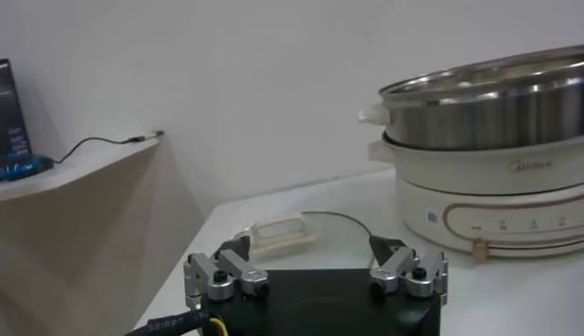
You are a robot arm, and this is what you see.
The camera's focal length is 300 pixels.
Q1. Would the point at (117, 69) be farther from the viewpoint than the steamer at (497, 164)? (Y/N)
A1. Y

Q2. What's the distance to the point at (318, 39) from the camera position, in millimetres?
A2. 682

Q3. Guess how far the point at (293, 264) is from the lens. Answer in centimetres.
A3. 46.6

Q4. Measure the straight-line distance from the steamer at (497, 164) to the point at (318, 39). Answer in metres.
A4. 0.490

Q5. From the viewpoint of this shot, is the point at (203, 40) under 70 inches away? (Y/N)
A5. Y

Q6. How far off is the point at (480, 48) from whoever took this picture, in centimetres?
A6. 67.2

